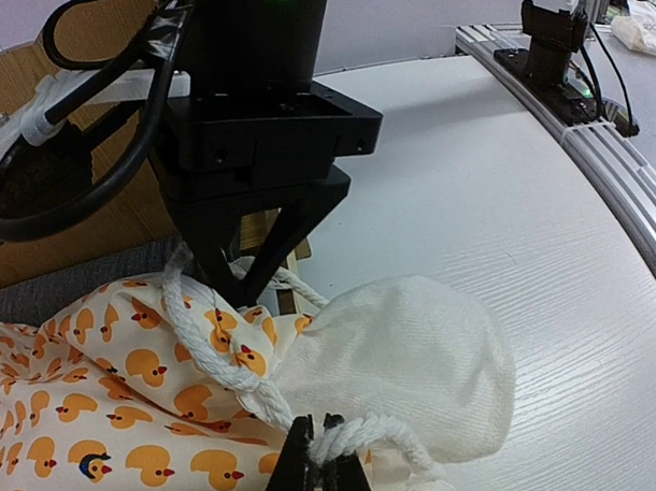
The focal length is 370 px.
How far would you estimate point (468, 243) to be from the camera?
31.8 centimetres

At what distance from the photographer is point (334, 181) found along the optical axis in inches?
5.24

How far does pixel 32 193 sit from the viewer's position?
90 millimetres

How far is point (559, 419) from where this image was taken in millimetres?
216

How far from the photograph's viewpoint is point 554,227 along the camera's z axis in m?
0.314

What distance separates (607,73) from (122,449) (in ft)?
2.512

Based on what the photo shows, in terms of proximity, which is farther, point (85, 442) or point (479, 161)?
point (479, 161)

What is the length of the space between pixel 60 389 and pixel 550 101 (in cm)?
56.4

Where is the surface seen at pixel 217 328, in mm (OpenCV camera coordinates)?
(-40, 30, 126)

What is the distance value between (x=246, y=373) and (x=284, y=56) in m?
0.104

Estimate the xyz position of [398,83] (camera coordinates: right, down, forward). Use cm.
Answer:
(10.3, -23.6, 49.2)

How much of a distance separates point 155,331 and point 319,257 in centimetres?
21.0

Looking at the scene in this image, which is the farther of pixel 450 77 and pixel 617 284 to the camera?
pixel 450 77

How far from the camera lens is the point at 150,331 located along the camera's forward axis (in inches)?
5.25

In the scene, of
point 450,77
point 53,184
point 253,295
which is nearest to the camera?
point 53,184

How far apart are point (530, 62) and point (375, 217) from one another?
0.344m

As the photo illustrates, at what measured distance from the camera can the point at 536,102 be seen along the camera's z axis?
0.420m

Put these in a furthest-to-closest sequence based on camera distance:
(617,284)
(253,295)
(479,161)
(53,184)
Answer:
(479,161), (617,284), (253,295), (53,184)

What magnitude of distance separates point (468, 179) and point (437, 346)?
0.284 metres

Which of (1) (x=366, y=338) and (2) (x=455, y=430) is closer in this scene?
(2) (x=455, y=430)

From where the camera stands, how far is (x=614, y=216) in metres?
0.315

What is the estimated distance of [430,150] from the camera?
1.303 feet

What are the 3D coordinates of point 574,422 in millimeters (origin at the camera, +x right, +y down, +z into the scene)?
(187, 134, 212)
